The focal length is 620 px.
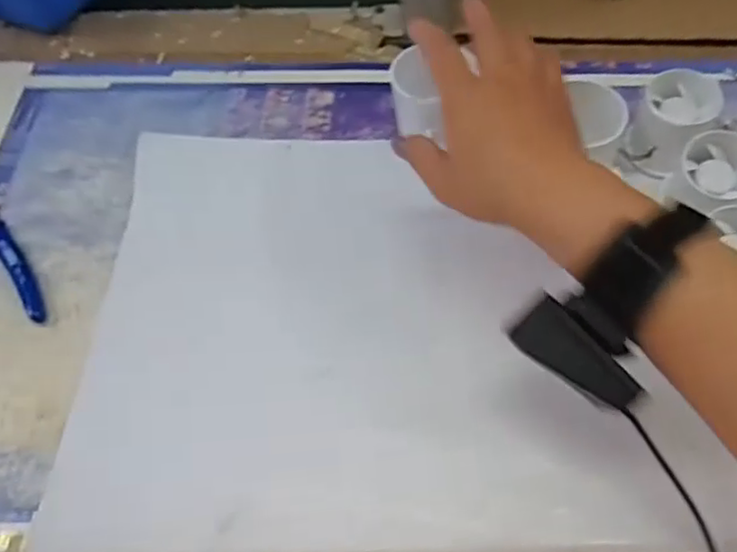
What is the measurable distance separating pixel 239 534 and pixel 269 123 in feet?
0.979

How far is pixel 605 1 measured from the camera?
532 millimetres

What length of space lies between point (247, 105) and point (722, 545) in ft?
1.458

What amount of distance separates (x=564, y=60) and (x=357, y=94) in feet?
0.555

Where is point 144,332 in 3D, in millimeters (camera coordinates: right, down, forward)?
(-134, 36, 412)

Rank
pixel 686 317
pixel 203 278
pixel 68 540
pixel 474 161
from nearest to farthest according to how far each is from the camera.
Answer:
1. pixel 686 317
2. pixel 474 161
3. pixel 68 540
4. pixel 203 278

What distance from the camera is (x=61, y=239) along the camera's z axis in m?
0.472

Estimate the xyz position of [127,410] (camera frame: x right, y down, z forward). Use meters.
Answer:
(-0.137, 0.080, 0.389)

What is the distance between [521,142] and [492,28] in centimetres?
10.1

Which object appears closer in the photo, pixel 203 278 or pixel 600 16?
pixel 203 278

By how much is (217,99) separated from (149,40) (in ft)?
0.322

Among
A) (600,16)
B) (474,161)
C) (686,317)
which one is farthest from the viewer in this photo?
(600,16)

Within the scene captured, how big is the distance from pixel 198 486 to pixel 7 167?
29.5cm

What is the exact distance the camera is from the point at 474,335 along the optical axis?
374 millimetres

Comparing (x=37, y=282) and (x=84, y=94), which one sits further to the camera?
(x=84, y=94)

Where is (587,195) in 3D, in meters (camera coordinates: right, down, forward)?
(0.101, -0.037, 0.277)

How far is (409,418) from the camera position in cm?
36.8

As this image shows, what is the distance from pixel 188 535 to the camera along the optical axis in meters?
0.351

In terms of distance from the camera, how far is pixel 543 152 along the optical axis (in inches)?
11.48

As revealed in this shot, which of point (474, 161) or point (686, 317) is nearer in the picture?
point (686, 317)

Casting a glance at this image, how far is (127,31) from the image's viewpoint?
22.94 inches

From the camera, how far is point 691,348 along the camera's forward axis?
0.250m

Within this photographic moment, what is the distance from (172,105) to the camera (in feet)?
1.721
